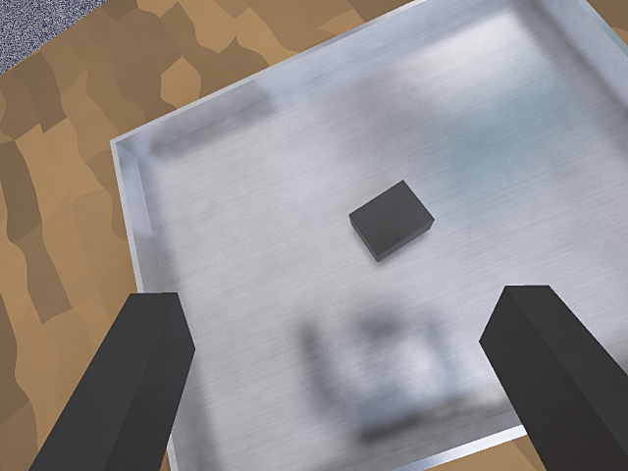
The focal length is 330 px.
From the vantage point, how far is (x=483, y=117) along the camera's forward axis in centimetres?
17.6

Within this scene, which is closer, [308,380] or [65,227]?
[308,380]

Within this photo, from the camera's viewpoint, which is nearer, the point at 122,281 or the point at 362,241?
the point at 362,241

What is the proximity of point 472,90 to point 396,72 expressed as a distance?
43mm

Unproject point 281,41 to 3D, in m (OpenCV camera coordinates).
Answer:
(-0.022, -0.129, 0.219)

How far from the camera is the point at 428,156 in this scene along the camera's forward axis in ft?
0.58

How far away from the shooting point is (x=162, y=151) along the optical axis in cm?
21.0

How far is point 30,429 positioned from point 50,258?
96 mm

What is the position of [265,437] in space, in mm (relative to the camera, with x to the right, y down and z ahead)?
(-23, 94, 154)

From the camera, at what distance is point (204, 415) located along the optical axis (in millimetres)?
162

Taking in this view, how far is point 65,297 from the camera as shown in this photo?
0.20 metres

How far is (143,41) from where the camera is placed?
9.59 inches

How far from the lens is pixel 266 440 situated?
6.06 inches

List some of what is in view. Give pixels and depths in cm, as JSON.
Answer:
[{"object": "block", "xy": [391, 221], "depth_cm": 15.3}, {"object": "tray", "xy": [306, 283], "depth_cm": 17.0}]

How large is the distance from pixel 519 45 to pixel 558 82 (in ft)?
0.10

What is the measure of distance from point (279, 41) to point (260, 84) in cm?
4.8

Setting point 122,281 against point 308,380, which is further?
point 122,281

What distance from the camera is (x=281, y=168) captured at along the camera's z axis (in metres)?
0.19
